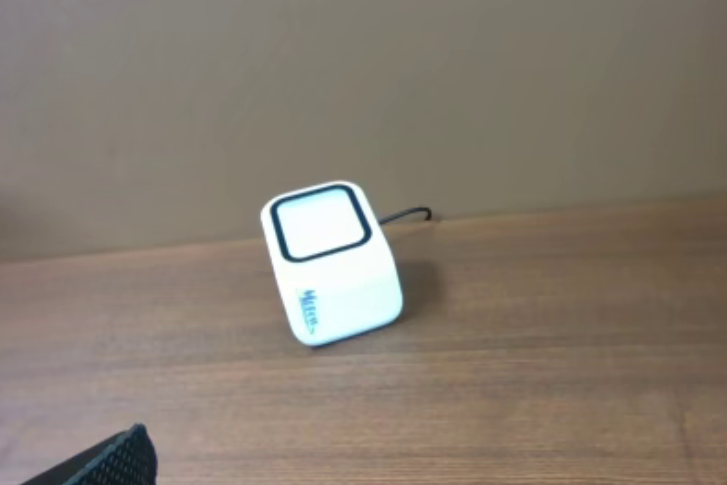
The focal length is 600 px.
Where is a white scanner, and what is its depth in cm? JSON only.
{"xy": [331, 256], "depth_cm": 45.7}
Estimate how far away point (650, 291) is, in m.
0.456
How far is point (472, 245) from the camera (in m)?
0.571
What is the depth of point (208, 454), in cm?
37.2
